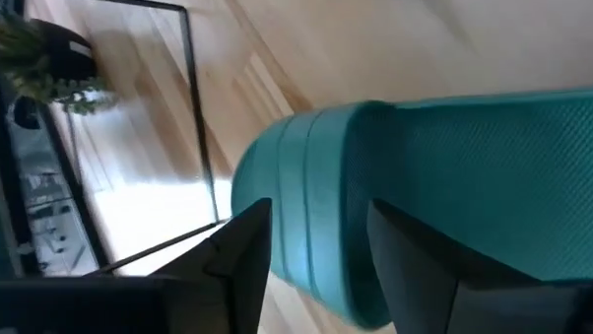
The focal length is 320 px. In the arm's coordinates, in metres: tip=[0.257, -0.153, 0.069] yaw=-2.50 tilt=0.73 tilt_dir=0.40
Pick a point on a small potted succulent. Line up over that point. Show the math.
Small potted succulent: pixel (41, 53)
Where the gripper would land: (406, 177)
Offset right in the image ≈ -0.422 m
Offset up in the image ≈ 0.095 m
Image right, in the arm's axes = (cos(yaw), sin(yaw)) = (cos(-2.50), sin(-2.50)) = (-0.801, -0.598)
Image up, in the arm's axes = (-sin(yaw), cos(yaw)) = (0.598, -0.801)
Move = offset right * image right + offset up * image up = -0.422 * (-0.801, -0.598) + 0.095 * (0.598, -0.801) = (0.395, 0.176) m
Target = tip + move = (0.257, -0.153) + (0.395, 0.176) = (0.652, 0.023) m
Distance to move = sqrt(0.395^2 + 0.176^2) = 0.432 m
Lined up to begin with (within 0.02 m)? 0.432 >= 0.02, so no
